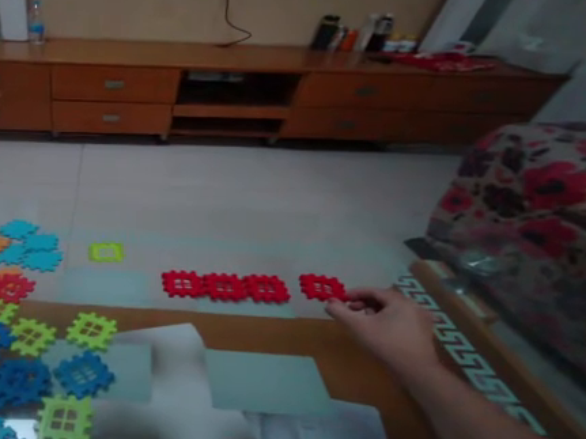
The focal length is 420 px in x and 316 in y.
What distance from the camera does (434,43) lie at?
225.4 centimetres

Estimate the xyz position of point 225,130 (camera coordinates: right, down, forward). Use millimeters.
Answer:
(-287, -533, 1952)

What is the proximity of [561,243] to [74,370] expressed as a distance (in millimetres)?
1023

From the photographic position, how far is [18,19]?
145.5 centimetres

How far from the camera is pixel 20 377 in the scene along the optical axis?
0.370 meters

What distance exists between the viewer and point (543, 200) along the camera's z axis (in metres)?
1.164

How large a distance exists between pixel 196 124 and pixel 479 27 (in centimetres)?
129.6

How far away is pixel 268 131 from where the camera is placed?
2.068 m

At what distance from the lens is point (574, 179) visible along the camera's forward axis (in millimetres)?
1146

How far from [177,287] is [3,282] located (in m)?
0.232

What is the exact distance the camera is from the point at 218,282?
0.597 m

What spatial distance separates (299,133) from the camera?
2057 millimetres

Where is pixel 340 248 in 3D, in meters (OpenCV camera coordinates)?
(0.145, 0.136, 1.761)

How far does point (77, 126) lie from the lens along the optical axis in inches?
63.05

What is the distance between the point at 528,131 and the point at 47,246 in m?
1.120

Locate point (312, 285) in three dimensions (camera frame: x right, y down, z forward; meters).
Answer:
(0.018, 0.113, 0.624)
